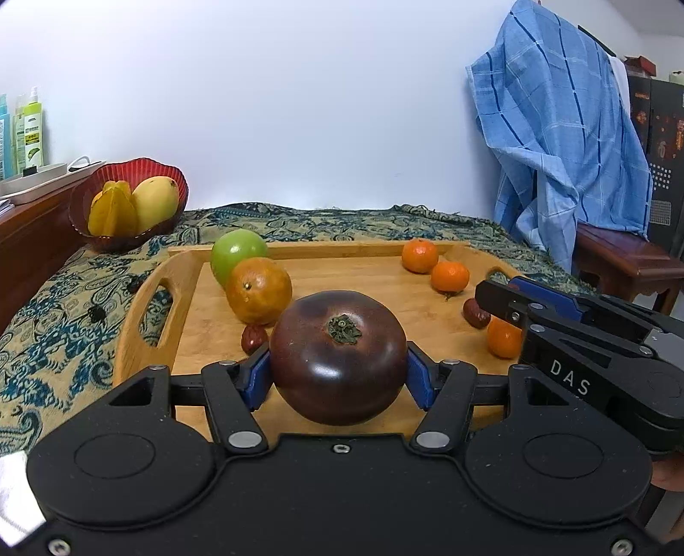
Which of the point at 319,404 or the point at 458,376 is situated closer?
the point at 458,376

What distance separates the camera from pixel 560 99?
1.917 ft

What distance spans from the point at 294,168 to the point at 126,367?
0.596 m

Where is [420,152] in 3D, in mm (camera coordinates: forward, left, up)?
(721, -191, 304)

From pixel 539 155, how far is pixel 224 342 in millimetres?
698

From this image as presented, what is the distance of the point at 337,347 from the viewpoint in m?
0.120

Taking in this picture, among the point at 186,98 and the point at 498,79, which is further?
the point at 498,79

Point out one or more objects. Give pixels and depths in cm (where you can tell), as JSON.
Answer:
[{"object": "dark purple tomato", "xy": [338, 355], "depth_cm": 11.8}, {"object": "red bowl", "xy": [136, 170], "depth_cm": 49.8}, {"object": "wooden tray", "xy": [364, 274], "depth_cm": 34.8}, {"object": "green apple", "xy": [237, 256]}, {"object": "blue checked cloth", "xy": [561, 141], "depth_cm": 59.4}, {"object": "patterned cloth", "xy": [64, 308]}]

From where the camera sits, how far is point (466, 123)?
0.706 meters

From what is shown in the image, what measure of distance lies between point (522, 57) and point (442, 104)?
0.865ft

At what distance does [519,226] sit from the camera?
2.223 feet

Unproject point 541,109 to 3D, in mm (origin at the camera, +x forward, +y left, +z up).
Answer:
(576, -477, 397)

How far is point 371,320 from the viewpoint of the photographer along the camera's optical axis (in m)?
0.131

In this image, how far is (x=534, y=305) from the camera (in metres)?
0.147

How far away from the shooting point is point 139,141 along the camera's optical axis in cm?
56.4

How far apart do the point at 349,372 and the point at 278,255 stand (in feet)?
0.861

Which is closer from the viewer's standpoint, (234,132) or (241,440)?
(241,440)

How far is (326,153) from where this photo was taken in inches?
26.74
